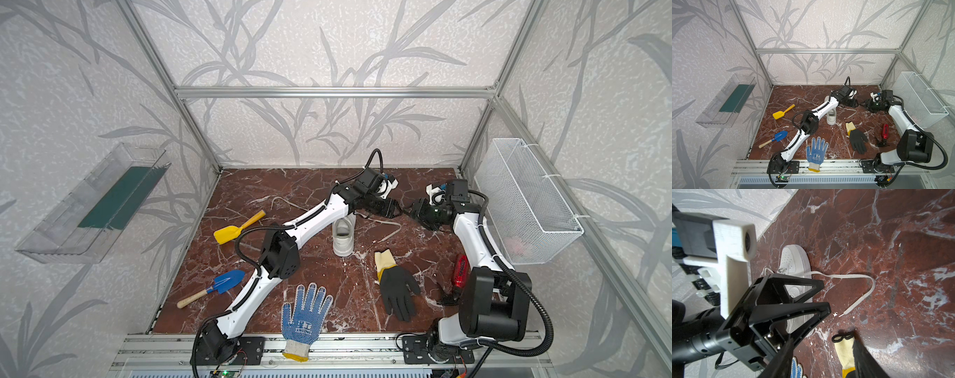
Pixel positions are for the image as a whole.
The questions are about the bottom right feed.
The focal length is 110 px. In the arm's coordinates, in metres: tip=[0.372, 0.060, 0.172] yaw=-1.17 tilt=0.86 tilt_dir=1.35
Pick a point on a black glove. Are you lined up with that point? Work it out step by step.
Black glove: at (845, 350)
Going straight down, the gripper lands at: (877, 309)
Gap right in the image ≈ -0.067 m
Gap up in the image ≈ -0.100 m
Image right, in the arm's axes = (cos(yaw), sin(yaw)) = (cos(-1.17), sin(-1.17)) = (0.390, -0.921)
Image up, in the arm's axes = (-sin(yaw), cos(yaw)) = (0.921, 0.390)
Move = gap right × image right + gap up × image up = -0.067 × (0.390, -0.921) + (-0.100) × (0.921, 0.390) = (-0.118, 0.023) m
Target = tip + move = (0.372, 0.060) + (-0.118, 0.023) = (0.254, 0.083) m
Length of the move = √((-0.118)² + 0.023²) = 0.120 m
Lined up (within 0.02 m)? 0.120 ≥ 0.02, so no
